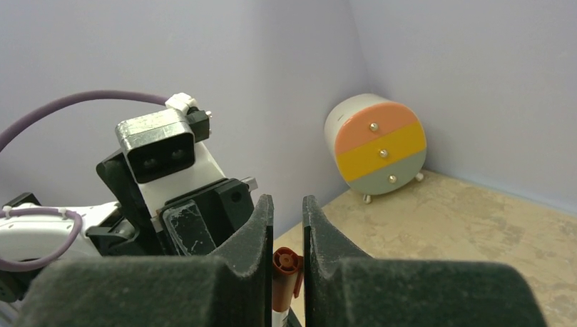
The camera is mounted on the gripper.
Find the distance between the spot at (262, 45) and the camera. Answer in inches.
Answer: 30.5 inches
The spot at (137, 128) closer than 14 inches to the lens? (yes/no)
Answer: yes
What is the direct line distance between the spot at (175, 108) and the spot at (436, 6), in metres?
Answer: 0.649 metres
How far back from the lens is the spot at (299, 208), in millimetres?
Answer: 119 millimetres
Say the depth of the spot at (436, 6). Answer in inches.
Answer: 25.2 inches
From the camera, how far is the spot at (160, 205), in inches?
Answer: 8.5 inches
